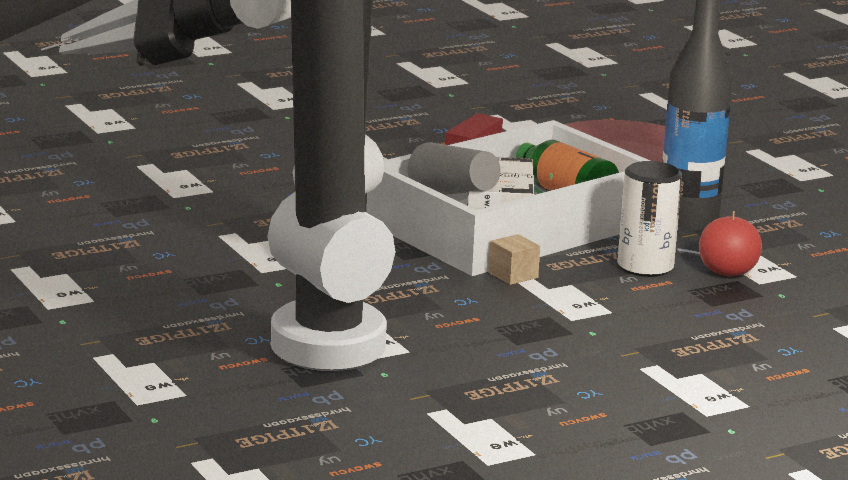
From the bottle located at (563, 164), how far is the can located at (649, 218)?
~0.6 feet

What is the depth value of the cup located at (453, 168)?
~8.8 feet

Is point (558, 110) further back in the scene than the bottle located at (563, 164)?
yep

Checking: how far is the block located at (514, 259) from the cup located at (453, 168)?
~0.5 feet

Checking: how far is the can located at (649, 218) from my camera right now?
~8.6 feet

